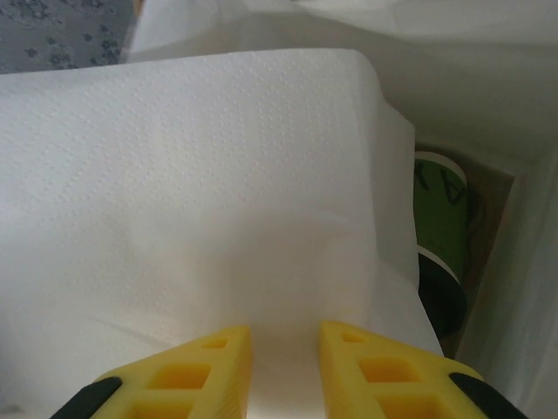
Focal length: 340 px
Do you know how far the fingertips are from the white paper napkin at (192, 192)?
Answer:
Approximately 47mm.
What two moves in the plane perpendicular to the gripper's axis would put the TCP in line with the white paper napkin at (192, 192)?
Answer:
23mm to the left, then 40mm up.
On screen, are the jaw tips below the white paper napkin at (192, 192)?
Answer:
Yes.
